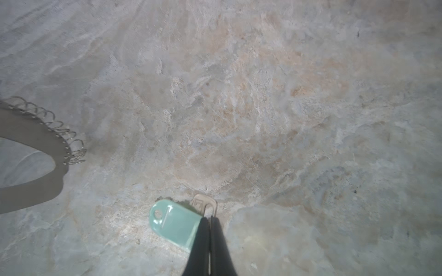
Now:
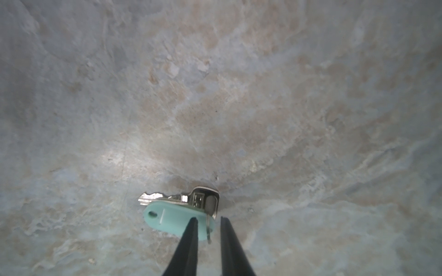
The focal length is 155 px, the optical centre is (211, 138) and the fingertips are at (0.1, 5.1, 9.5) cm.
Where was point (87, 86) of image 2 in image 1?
[156, 148]
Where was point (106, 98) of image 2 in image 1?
[162, 152]
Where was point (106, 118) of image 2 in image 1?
[161, 160]
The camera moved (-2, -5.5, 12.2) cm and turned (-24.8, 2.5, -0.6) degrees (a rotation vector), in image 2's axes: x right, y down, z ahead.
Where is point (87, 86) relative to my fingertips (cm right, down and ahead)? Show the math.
Same point in image 1: (156, 148)
Lens distortion: small
Without the rotation = (156, 148) rotated by (24.8, -2.5, 0.6) degrees = (144, 77)
Shift in x = 144 - 87 = 57 px
Pixels from centre = 144 - 211 = -67 px
Depth = (focal length * move right - pixels from centre * move ahead) / shift = (155 * (-2) - (-67) * 12.2) / 57 = (-310 - (-817.4)) / 57 = 507.4 / 57 = 8.9 cm
Right of the camera: about -7.1 cm
Down from the camera: about -2.8 cm
From the fingertips = (right, down, depth) - fingertips = (-7.1, -2.8, 8.9) - (0.1, 5.1, 9.5) = (-7.2, -7.9, -0.6) cm
Would the fingertips close on that exact spot? no
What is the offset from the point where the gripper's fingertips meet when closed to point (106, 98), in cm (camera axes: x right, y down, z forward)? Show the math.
Same point in image 1: (162, 152)
Lens distortion: small
Without the rotation = (162, 152) rotated by (24.8, -2.5, 0.6) degrees = (151, 82)
Shift in x = 151 - 106 = 45 px
Pixels from centre = 151 - 211 = -60 px
Depth = (focal length * move right - pixels from centre * move ahead) / shift = (155 * (-2) - (-60) * 12.2) / 45 = (-310 - (-732)) / 45 = 422 / 45 = 9.4 cm
Right of the camera: about -6.3 cm
Down from the camera: about -2.2 cm
From the fingertips = (right, down, depth) - fingertips = (-6.3, -2.2, 9.4) - (0.1, 5.1, 9.5) = (-6.4, -7.3, -0.1) cm
Would the fingertips close on that exact spot? no
